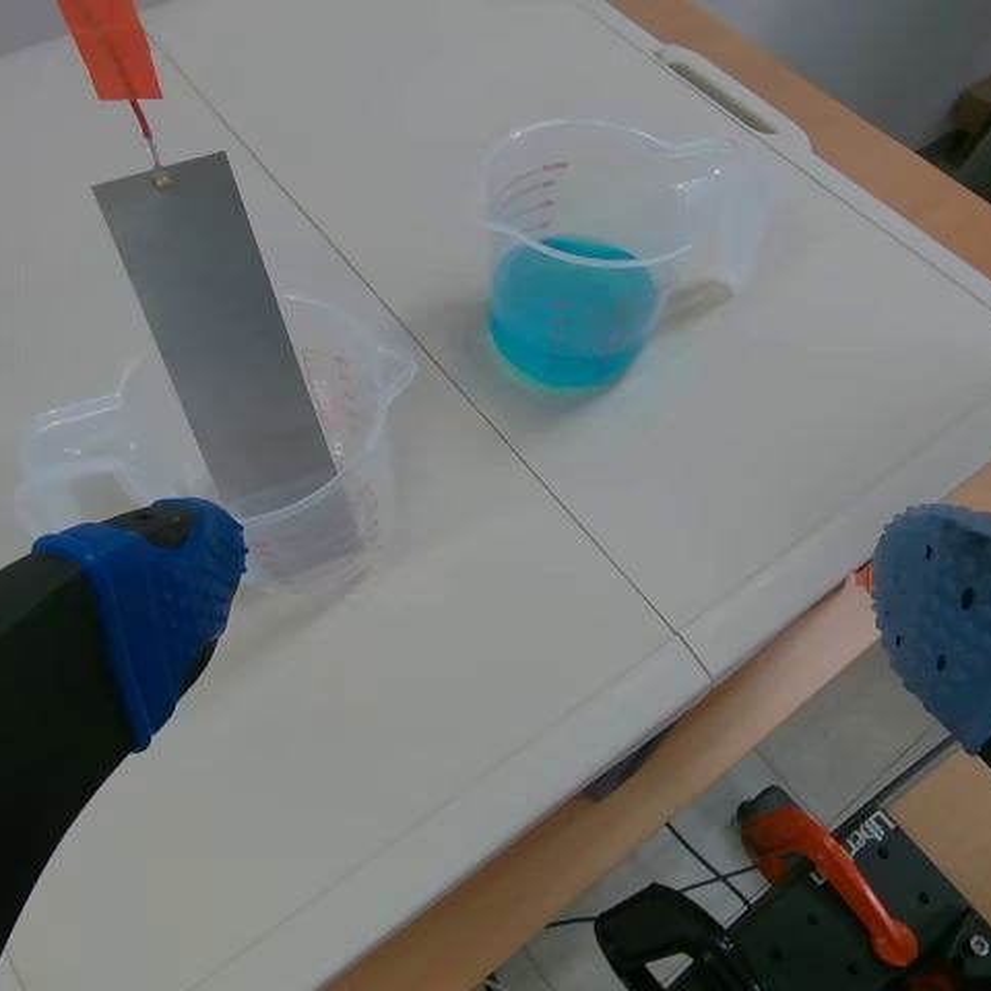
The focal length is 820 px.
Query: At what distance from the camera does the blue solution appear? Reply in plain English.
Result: It's roughly 34.0 centimeters from the lens.
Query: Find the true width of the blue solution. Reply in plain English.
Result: My estimate is 7.0 centimeters.
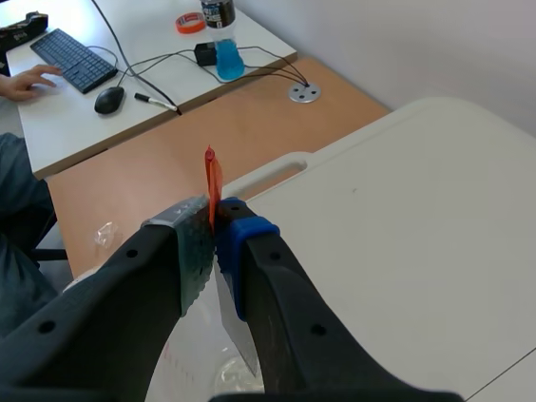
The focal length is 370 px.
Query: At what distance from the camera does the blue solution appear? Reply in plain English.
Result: It's roughly 90.4 centimeters from the lens.
